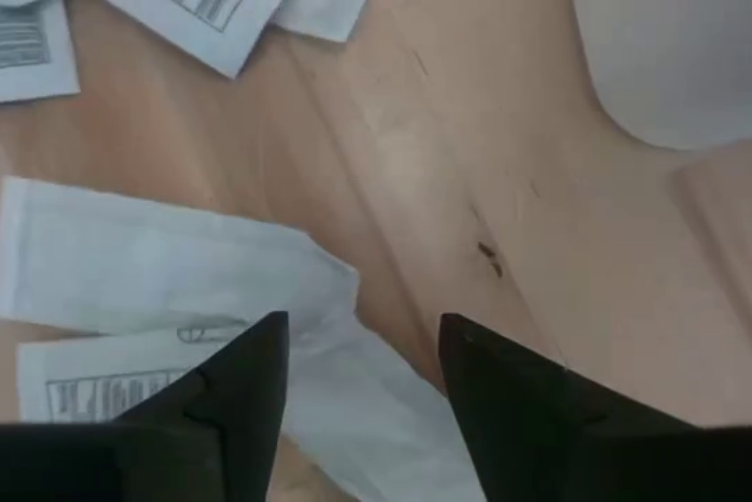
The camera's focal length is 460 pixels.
Input: Test item: indicate whether the plain white packet at [116, 265] is located left or right of the gripper.
Output: I'm going with left.
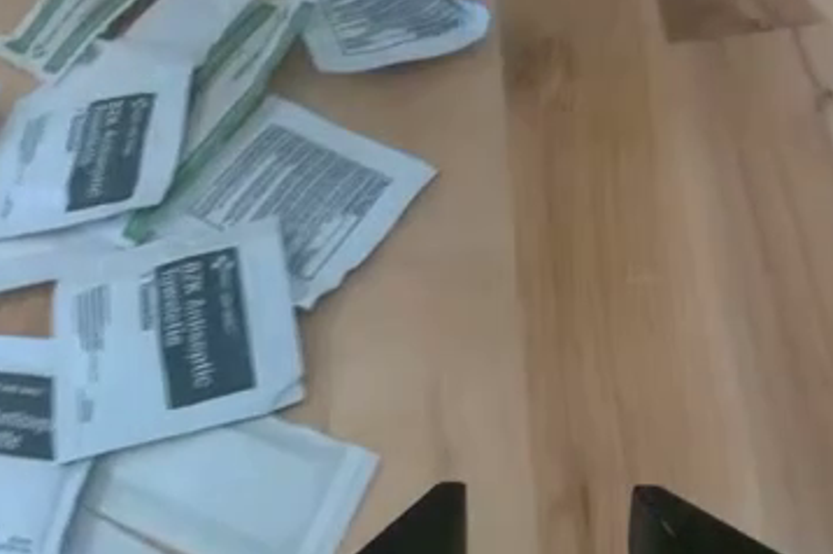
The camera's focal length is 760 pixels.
Input: Test item: indicate whether the plain white packet at [240, 494] is located left or right of the gripper.
Output: I'm going with left.
